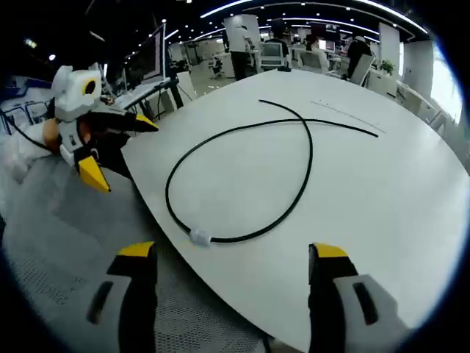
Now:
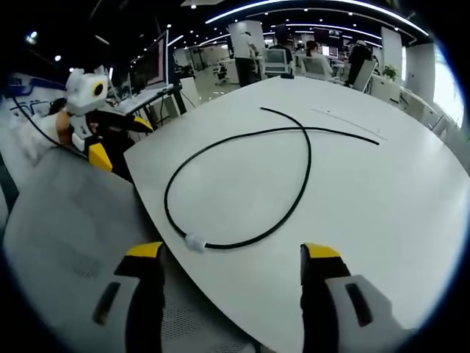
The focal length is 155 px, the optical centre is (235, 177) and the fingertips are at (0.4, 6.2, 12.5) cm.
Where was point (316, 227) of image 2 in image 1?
[319, 220]
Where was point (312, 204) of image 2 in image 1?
[315, 197]
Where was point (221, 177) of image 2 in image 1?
[222, 170]
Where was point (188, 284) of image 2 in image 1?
[195, 280]
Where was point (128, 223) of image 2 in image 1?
[127, 220]
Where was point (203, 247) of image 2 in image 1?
[208, 242]
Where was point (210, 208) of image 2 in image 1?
[212, 201]
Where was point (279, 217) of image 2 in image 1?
[282, 210]
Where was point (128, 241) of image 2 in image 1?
[130, 238]
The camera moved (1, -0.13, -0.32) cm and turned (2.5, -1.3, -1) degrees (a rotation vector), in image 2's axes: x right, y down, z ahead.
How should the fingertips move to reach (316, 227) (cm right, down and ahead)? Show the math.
Match in image 1: (319, 220)
Lens distortion: too large to triangulate
Depth by eye ≈ 19.8 cm
Right of the camera ≈ 12.0 cm
Down from the camera ≈ 7.4 cm
From the fingertips = (right, down, depth) − fingertips = (12.0, 7.4, 19.8) − (0.4, 6.2, 12.5) = (11.6, 1.2, 7.3) cm
Is that point where the fingertips would close? no
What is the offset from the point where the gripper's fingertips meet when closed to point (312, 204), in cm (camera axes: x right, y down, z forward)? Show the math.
Match in image 1: (315, 197)
Lens distortion: small
With the camera's turn undone = (315, 197) rotated by (-2.5, 1.3, 1) degrees = (320, 206)
Disparity in x = 320 − 312 = 8 px, too small to triangulate
Depth by eye ≈ 22.6 cm
Right of the camera ≈ 12.5 cm
Down from the camera ≈ 4.3 cm
From the fingertips = (right, down, depth) − fingertips = (12.5, 4.3, 22.6) − (0.4, 6.2, 12.5) = (12.1, -1.9, 10.1) cm
Is that point where the fingertips would close? no
